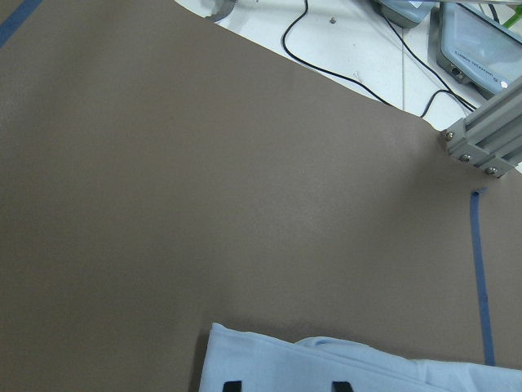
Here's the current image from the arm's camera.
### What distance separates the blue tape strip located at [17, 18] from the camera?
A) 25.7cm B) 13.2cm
A

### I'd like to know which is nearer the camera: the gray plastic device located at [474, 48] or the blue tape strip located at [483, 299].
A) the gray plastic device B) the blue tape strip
B

